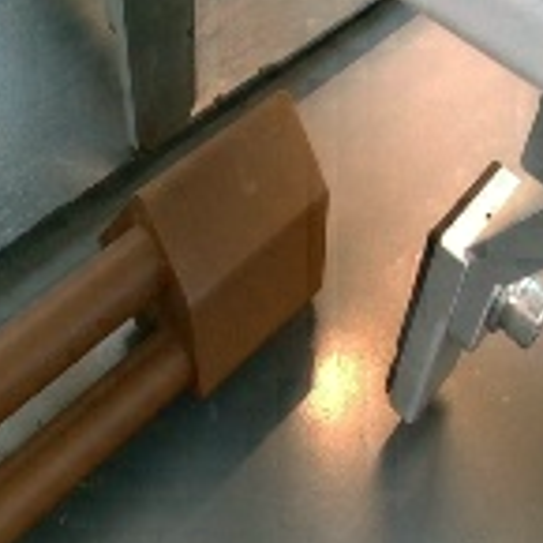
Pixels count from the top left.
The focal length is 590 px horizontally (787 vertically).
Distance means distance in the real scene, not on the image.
So how far is the spot at x=537, y=147 from the spot at x=28, y=451? A rough figure will do.
=> 4 inches
Estimate how far from the lens the spot at x=537, y=147 is. A rough figure will do.
=> 4 inches
Distance of the spot at x=522, y=88 from the lens? A rough figure will do.
=> 8 inches
